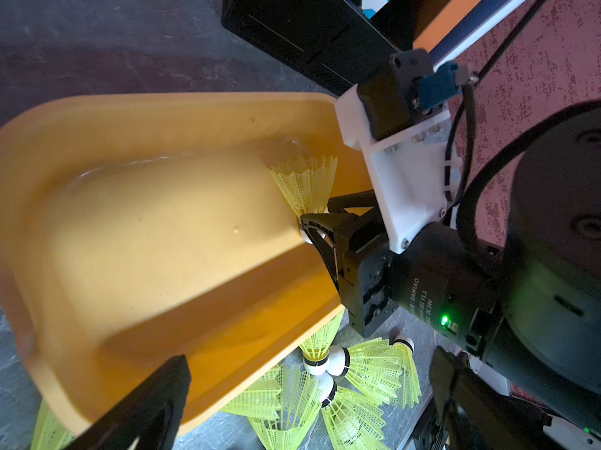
**Give the 3D distance separating point (291, 206) and point (400, 260). (in centimeters)**
11.9cm

**camera to point (151, 105) distance pls
(in centimeters)**
13.4cm

**With point (50, 171) as zero, what's the depth of point (169, 139) (centimeters)?**
3.9cm

**When you look at this picture and think about how far things are from the camera, which would you say is nearer, point (36, 72) or point (291, 206)?**
point (36, 72)

**Camera-to-point (138, 58) range (centimeters)?**
19.0cm

**Guess how far point (400, 260) is from the lens. (in centimeters)**
14.9cm

